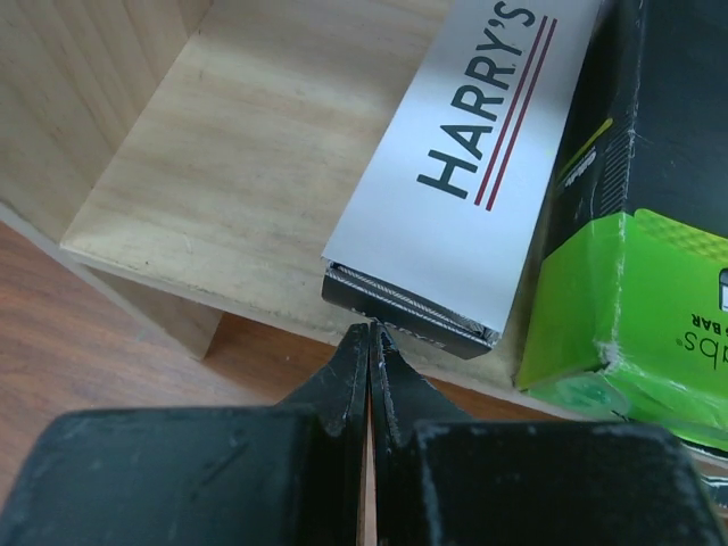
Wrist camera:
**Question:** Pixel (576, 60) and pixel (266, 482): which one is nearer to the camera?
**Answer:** pixel (266, 482)

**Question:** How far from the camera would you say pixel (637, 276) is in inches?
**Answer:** 4.6

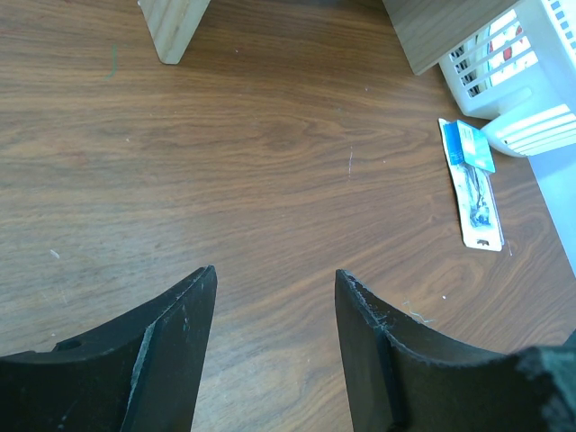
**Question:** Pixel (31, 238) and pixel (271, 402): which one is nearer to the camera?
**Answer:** pixel (31, 238)

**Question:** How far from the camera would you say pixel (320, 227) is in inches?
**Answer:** 13.1

